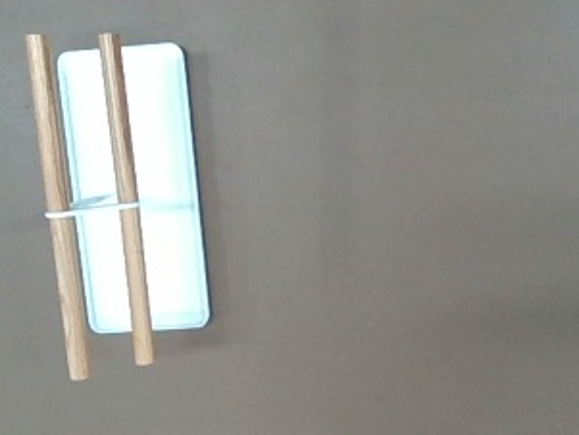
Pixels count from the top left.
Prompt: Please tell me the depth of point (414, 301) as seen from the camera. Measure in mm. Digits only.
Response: 640

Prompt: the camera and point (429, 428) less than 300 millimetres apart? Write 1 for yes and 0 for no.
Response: 0

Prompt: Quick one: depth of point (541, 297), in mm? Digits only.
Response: 630

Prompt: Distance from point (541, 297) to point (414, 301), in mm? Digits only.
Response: 109

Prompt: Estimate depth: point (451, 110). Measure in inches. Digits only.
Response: 24.4

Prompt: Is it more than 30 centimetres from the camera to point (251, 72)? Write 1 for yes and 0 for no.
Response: 1

